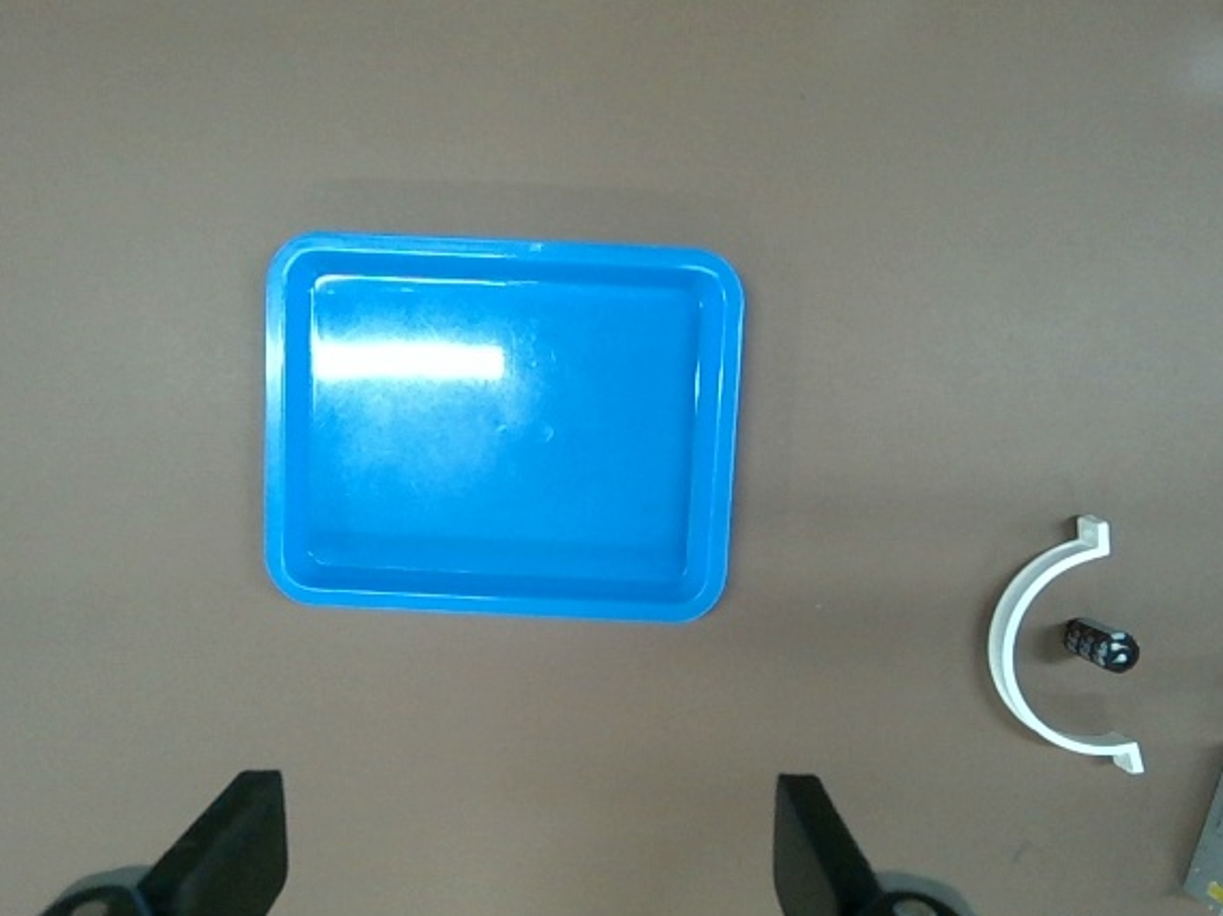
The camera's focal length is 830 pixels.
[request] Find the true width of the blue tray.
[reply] 334 mm
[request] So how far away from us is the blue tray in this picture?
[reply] 600 mm
